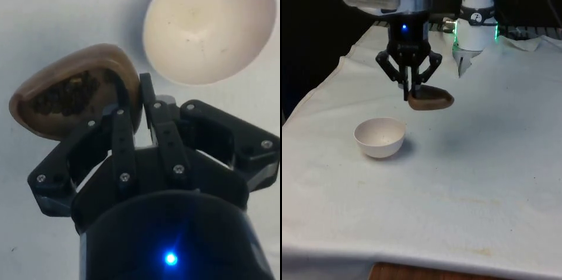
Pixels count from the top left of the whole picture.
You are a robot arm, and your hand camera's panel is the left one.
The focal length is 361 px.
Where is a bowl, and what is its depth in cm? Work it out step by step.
Location: (203, 35)
Edges: (143, 39), (268, 39)
Span in the image = 268 - 143 = 125 px
Physical span ~ 12.4 cm
Distance = focal length * physical span / span in the image = 361 * 12.4 / 125 = 35.8 cm
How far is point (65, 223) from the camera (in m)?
0.576
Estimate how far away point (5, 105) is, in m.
0.448
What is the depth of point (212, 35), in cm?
37.6
